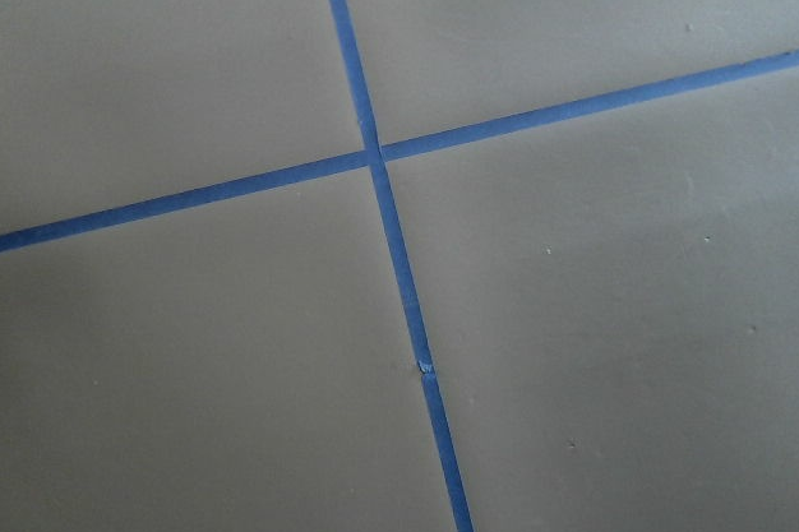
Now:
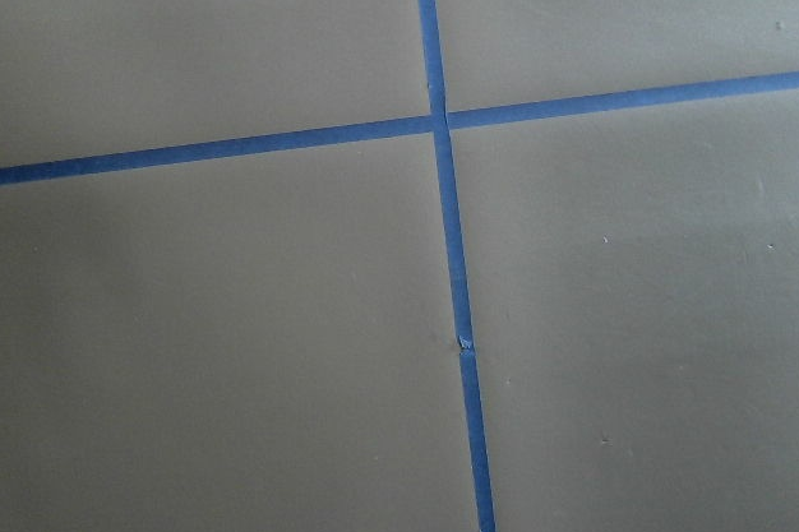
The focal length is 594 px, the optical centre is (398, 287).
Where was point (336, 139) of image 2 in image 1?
[274, 183]
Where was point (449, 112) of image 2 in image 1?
[383, 145]
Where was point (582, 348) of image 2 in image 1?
[539, 359]
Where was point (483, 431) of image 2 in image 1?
[453, 451]
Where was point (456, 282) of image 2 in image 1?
[409, 309]
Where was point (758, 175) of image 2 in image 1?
[686, 172]
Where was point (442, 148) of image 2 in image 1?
[379, 180]
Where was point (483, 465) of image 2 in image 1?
[457, 484]
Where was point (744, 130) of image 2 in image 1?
[668, 131]
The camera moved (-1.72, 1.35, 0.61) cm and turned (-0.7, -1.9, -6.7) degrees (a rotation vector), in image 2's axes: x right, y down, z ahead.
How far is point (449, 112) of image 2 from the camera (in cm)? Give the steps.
Same point in image 1: (383, 145)
Lens distortion: small
With the camera's turn undone = (383, 145) rotated by (0.7, 1.9, 6.7) degrees = (420, 138)
Disparity in x = 420 − 449 = -29 px
Pixels from centre = 420 − 398 = 22 px
Depth = (focal length × move right − pixels from centre × move ahead) ÷ disparity = (594 × (-1.72) − 22 × 0.61) ÷ (-29) = (-1021.68 − 13.42) ÷ (-29) = -1035.1 ÷ (-29) = 35.7 cm
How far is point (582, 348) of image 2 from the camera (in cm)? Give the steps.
Same point in image 1: (539, 359)
Lens distortion: small
With the camera's turn undone = (539, 359) rotated by (0.7, 1.9, 6.7) degrees = (551, 369)
Disparity in x = 551 − 582 = -31 px
Pixels from centre = 551 − 398 = 153 px
Depth = (focal length × move right − pixels from centre × move ahead) ÷ disparity = (594 × (-1.72) − 153 × 0.61) ÷ (-31) = (-1021.68 − 93.33) ÷ (-31) = -1115.01 ÷ (-31) = 36.0 cm
